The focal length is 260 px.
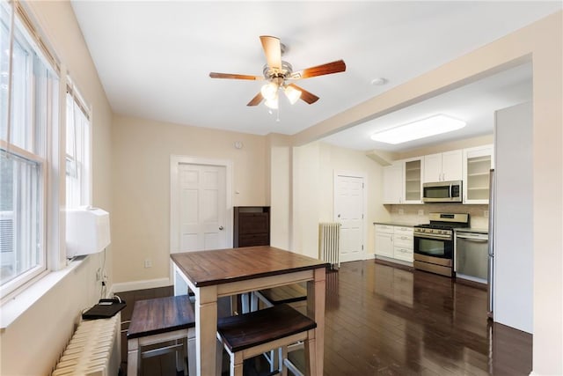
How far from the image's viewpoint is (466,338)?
253cm

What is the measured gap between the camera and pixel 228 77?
207 centimetres

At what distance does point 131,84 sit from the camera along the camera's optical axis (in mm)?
2842

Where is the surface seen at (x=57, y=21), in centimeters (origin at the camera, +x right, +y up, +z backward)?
(-127, 95, -148)

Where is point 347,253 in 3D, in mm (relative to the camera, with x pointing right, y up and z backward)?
(1459, -1430, -5715)

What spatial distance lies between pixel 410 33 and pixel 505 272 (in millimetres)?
2690

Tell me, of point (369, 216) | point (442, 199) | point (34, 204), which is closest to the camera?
point (34, 204)

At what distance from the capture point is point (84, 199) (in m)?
2.22

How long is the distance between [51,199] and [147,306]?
92cm

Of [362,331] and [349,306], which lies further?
[349,306]

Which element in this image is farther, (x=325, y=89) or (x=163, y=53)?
(x=325, y=89)

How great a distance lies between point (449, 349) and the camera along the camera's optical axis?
2336 millimetres

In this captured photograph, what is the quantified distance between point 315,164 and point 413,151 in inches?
97.7

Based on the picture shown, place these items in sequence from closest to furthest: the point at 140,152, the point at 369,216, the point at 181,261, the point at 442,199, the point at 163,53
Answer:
the point at 181,261 → the point at 163,53 → the point at 140,152 → the point at 442,199 → the point at 369,216

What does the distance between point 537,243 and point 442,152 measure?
3.78m

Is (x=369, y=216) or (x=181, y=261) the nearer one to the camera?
(x=181, y=261)

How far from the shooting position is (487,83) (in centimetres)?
271

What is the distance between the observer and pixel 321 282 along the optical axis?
5.82ft

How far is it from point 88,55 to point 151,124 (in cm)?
189

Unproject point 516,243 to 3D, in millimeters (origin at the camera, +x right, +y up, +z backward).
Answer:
(2496, -588, -2760)

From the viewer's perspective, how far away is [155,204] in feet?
13.2

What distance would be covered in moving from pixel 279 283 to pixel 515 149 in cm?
294

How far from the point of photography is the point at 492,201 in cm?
306
